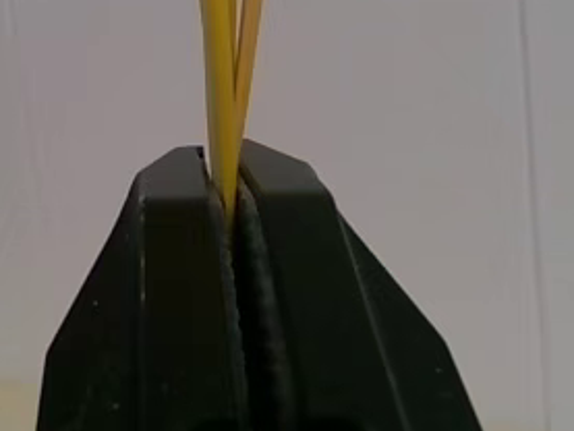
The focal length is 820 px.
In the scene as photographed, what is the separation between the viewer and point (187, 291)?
0.07 m

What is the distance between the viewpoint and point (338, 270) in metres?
0.07

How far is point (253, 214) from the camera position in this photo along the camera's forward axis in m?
0.07

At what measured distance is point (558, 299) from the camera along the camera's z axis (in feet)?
1.97

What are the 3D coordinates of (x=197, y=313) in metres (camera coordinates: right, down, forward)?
(-0.007, 0.008, 0.066)

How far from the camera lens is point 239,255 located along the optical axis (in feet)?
0.24

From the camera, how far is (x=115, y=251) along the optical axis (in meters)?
0.07

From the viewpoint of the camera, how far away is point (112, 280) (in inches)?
2.81

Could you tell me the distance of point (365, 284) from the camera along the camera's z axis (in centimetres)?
7.1

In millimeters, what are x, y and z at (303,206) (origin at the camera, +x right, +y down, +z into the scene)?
(1, -1, 76)

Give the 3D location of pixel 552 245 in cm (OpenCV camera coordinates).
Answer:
(17.4, 1.8, 59.1)

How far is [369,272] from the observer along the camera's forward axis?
7.3 centimetres

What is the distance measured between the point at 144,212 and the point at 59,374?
17mm
